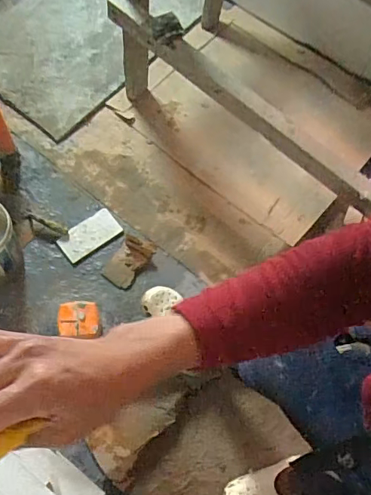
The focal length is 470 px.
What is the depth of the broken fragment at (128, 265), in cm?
137.5
